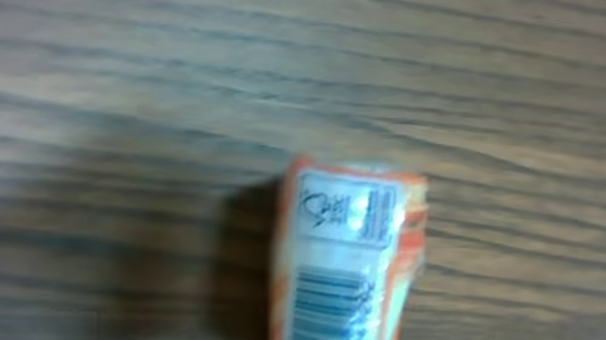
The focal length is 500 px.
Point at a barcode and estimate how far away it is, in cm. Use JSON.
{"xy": [330, 317], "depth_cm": 7.7}
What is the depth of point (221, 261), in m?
0.129
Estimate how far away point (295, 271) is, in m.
0.080
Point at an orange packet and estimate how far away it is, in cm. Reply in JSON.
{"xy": [349, 250], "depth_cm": 7.7}
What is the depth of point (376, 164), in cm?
14.2
